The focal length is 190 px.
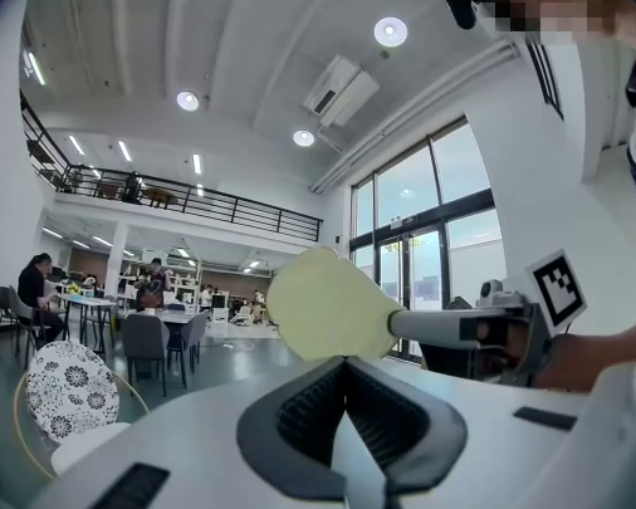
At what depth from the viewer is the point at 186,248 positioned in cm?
523.5

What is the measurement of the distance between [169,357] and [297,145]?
6.021 meters

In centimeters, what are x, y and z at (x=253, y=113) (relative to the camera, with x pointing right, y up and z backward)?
(-188.4, 397.0, -462.0)

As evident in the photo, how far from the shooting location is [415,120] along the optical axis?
123.69 inches

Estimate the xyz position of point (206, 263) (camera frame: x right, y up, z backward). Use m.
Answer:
(-4.844, -0.341, -7.725)

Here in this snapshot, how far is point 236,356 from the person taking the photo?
2923 mm

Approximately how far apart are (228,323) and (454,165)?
312.74 inches

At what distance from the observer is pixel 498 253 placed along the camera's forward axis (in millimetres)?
1961

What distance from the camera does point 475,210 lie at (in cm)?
226.5

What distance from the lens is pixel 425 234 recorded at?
3.057 meters

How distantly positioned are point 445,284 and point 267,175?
5390mm

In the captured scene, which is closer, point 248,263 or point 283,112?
point 283,112

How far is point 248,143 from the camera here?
512.7cm

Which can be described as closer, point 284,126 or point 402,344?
point 402,344

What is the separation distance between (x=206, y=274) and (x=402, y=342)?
8.001m

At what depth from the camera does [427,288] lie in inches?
110.66

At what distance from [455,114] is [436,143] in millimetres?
670

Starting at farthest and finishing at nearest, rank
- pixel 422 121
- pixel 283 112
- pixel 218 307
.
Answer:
1. pixel 218 307
2. pixel 283 112
3. pixel 422 121

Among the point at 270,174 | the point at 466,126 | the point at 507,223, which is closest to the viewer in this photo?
the point at 507,223

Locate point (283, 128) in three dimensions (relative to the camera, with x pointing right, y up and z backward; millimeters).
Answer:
(-1043, 3612, -4933)

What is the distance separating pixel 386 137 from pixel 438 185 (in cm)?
180.2

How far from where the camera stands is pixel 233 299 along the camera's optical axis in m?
7.838

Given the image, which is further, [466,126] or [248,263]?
[248,263]
